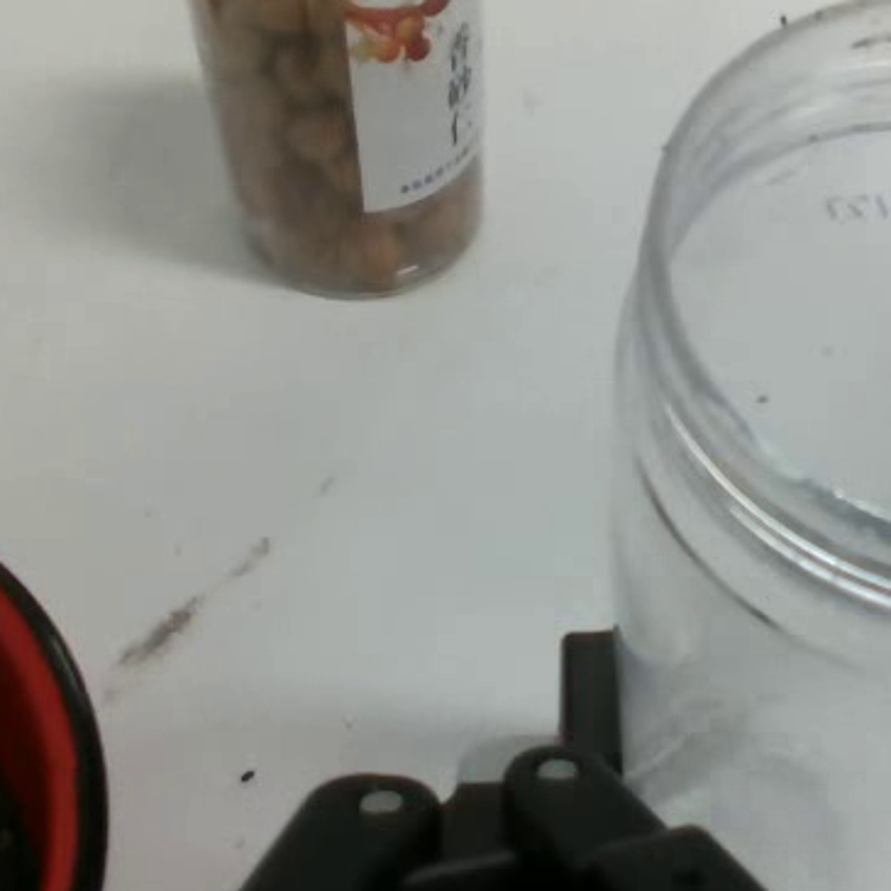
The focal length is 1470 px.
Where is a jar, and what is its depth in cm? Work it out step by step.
Location: (340, 54)
Edge pixels: (218, 123), (482, 123)
Span in the image = 482 − 218 = 264 px
Physical span ≈ 6.0 cm
Distance from the camera = focal length × physical span / span in the image = 1470 × 6.0 / 264 = 33.4 cm
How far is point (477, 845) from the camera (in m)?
0.144
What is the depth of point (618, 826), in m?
0.135
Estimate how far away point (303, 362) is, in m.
0.359
